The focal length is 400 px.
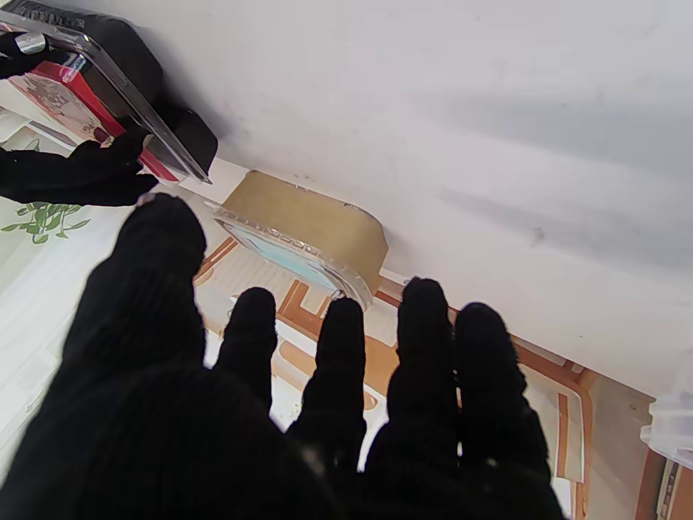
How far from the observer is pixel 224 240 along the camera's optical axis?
64.1 cm

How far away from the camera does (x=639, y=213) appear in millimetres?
187

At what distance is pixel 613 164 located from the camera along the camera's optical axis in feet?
0.550

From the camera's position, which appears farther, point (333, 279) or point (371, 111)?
point (333, 279)

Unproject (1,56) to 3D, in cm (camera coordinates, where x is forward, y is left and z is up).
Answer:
(20.7, 20.2, 11.9)

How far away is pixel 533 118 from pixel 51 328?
76.6 centimetres

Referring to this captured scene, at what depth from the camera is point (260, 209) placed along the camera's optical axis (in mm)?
347

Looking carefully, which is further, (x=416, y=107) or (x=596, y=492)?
(x=596, y=492)

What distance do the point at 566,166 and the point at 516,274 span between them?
0.132m

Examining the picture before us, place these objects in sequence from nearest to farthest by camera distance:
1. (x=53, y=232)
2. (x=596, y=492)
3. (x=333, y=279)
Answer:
(x=333, y=279) < (x=596, y=492) < (x=53, y=232)

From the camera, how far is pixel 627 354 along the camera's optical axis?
338mm

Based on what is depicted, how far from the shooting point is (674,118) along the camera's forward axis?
139mm

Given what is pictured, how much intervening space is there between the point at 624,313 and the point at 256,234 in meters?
0.272

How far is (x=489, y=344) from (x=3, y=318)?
852 mm

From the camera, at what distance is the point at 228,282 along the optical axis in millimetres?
611

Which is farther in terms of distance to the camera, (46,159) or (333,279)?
(333,279)

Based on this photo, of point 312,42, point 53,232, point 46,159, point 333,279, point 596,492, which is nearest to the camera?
point 312,42

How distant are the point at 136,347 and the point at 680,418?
294 millimetres

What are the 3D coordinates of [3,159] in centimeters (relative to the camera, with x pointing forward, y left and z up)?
(21.9, 21.1, 6.1)

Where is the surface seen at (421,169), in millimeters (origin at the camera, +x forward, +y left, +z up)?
(231, -42, 52)

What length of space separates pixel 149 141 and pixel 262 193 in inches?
4.13

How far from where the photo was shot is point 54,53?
0.712 ft

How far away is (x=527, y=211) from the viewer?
223mm
